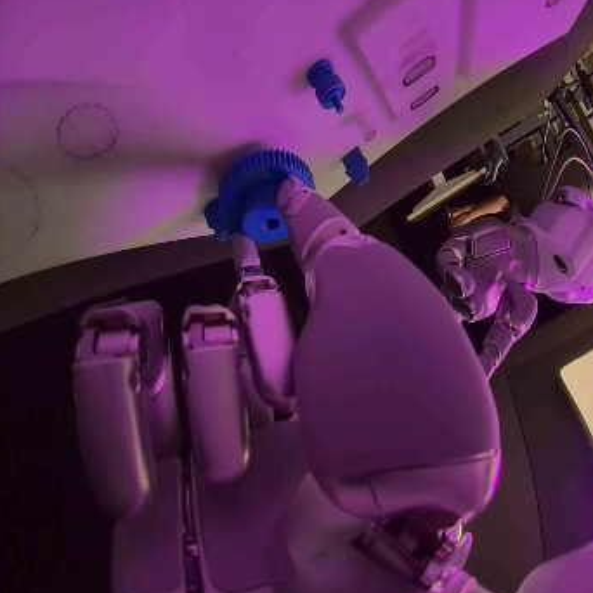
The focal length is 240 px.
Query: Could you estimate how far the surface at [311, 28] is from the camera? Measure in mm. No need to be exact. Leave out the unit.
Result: 68
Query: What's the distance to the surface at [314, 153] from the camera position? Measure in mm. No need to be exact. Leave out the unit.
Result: 166
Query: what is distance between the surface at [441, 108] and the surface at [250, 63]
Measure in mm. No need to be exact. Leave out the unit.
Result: 189
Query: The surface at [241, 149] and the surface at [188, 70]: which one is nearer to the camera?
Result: surface at [188, 70]
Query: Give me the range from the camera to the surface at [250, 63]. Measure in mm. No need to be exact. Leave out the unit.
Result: 73
